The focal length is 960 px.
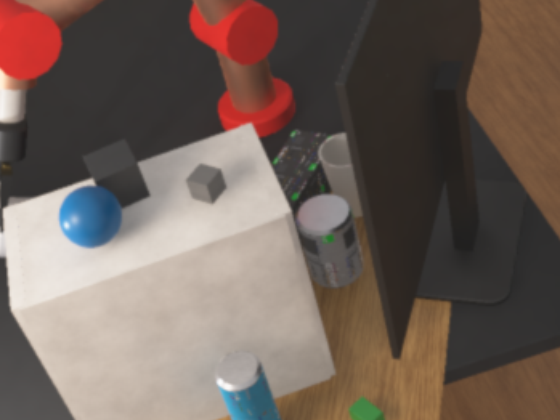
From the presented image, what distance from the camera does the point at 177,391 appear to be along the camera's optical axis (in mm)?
1135

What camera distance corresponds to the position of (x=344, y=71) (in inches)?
31.35

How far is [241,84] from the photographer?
4.973 ft

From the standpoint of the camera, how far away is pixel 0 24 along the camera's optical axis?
4.007 ft

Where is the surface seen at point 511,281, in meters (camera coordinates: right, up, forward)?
(0.291, -0.089, 1.239)

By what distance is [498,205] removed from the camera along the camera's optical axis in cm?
133.4

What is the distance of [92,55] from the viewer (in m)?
1.848

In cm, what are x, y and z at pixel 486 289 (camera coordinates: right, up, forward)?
(26.0, -9.9, 123.6)

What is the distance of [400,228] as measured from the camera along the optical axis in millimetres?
1001

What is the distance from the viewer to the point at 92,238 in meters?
0.992

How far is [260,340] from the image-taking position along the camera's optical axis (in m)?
1.119
